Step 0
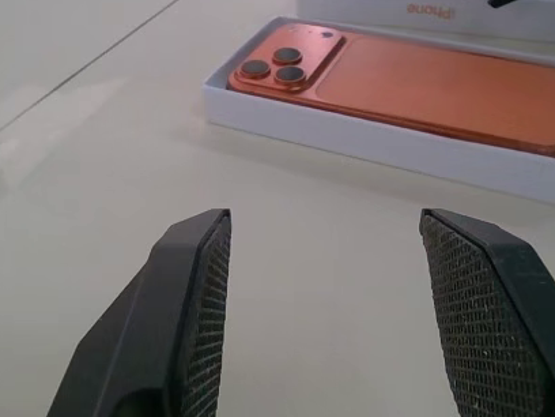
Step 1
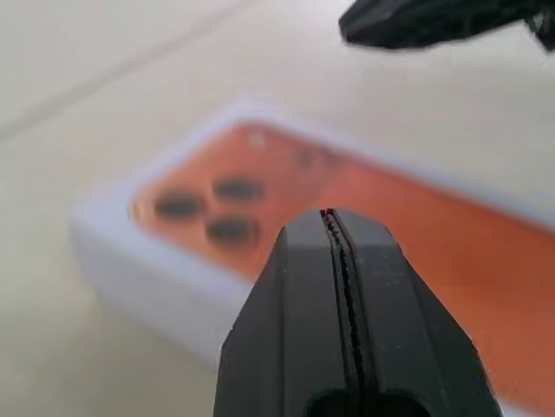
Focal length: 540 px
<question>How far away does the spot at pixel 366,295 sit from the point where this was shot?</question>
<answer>6.9 centimeters</answer>
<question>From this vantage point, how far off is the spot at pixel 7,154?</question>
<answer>25.3 centimeters</answer>
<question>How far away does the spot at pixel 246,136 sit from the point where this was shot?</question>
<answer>19.7 centimeters</answer>
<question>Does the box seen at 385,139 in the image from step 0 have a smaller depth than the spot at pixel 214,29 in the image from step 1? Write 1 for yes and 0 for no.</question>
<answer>1</answer>
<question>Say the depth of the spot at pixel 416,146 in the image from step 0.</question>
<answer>23.0 centimeters</answer>
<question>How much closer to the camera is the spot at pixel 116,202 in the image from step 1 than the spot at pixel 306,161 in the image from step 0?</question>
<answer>8.7 centimeters</answer>
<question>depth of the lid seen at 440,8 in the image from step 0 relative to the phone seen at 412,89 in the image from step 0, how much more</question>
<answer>7.7 centimeters</answer>
